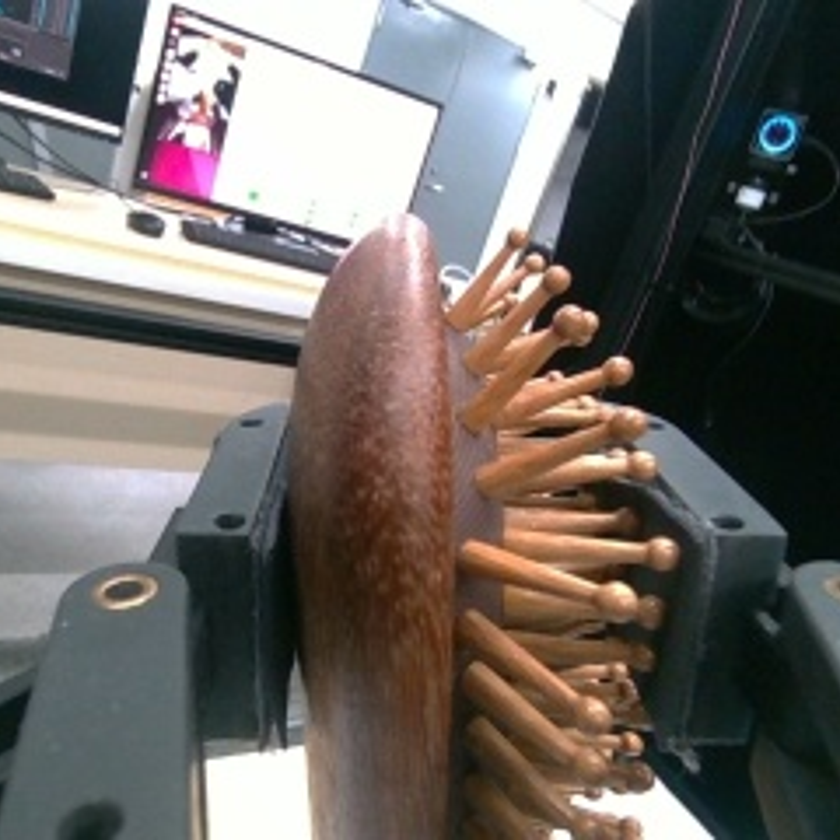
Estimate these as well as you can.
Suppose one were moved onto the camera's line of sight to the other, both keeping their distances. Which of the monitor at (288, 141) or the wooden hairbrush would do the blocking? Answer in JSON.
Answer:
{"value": "the wooden hairbrush"}
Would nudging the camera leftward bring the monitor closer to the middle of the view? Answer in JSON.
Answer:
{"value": "yes"}
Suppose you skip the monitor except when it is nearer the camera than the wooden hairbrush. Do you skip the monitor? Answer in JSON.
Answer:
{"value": "yes"}
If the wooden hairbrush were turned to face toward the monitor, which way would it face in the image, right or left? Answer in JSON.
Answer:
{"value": "left"}
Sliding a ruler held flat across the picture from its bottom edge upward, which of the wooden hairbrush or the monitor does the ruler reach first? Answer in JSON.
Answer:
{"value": "the wooden hairbrush"}
